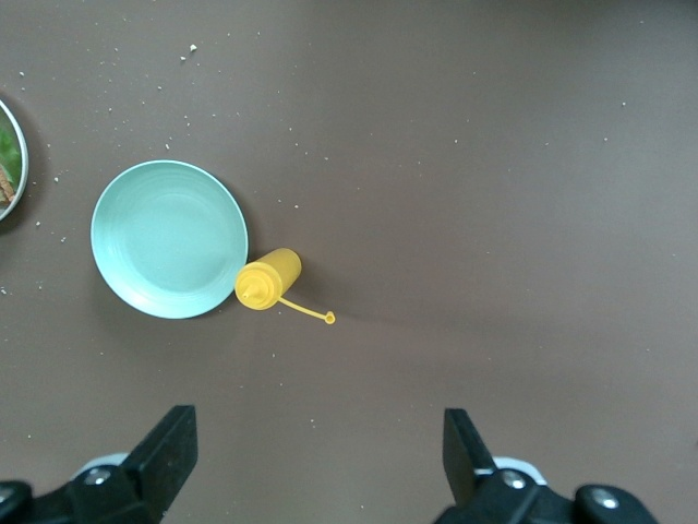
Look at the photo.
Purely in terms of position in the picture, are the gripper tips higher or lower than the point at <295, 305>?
Lower.
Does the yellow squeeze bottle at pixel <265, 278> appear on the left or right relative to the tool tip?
Left.
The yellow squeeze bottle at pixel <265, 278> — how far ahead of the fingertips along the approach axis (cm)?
About 24.4 cm.
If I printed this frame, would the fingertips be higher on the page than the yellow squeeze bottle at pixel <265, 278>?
No.
